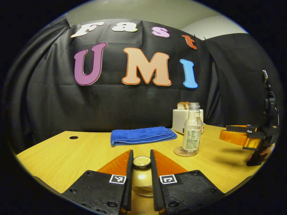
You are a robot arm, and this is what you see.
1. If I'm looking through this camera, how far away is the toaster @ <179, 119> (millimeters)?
Approximately 537 millimeters
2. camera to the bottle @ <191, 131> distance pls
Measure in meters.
Approximately 0.25 meters
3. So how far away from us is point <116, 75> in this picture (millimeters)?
Approximately 555 millimeters
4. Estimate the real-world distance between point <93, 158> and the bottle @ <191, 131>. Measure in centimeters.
Approximately 33 centimeters
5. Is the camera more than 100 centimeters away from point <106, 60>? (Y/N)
N
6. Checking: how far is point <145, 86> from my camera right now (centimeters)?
Approximately 61 centimeters
